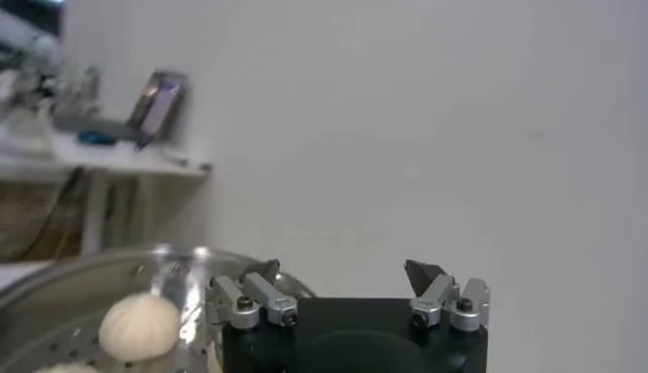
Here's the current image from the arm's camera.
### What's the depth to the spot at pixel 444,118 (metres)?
0.455 metres

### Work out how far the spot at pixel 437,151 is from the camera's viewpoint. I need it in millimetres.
458 millimetres

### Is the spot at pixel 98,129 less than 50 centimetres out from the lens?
nope

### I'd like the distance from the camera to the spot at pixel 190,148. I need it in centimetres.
107.4 centimetres

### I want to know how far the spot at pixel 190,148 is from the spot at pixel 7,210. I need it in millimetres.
2000 millimetres

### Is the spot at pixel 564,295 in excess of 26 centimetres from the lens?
yep

